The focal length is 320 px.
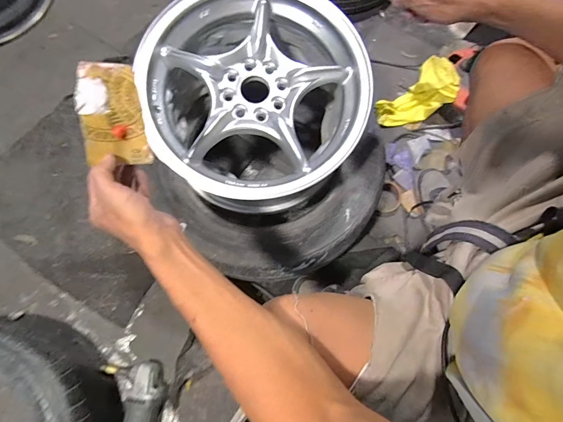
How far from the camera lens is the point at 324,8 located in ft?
1.901

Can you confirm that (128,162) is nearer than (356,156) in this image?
Yes

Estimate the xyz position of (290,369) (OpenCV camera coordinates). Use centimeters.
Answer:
(0.8, 14.5, 29.5)

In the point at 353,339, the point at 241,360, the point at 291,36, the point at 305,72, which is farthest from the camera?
the point at 291,36

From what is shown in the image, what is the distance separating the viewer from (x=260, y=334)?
0.309 m

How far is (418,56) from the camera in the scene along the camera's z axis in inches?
38.57

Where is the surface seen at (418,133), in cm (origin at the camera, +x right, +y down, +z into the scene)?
(39.1, -22.2, 91.8)

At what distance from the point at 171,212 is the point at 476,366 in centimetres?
55.5

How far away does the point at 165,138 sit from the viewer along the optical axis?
0.549m

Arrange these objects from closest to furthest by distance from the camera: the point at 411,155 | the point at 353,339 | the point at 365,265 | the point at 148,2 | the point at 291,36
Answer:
1. the point at 353,339
2. the point at 291,36
3. the point at 365,265
4. the point at 411,155
5. the point at 148,2

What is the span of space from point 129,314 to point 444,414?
0.676 metres

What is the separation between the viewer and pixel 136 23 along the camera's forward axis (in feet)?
3.372

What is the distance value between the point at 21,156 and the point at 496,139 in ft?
3.641

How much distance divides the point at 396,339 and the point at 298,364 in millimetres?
146

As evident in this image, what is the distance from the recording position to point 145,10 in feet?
3.320

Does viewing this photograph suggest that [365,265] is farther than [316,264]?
Yes

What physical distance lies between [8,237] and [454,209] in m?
1.019

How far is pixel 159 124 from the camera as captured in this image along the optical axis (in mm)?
557

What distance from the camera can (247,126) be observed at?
1.834ft

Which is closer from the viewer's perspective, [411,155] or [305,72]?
[305,72]

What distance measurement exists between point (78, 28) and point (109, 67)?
33.41 inches

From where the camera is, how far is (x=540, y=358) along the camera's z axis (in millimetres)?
220

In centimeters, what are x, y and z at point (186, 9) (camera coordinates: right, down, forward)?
(-16.7, -35.4, 56.7)
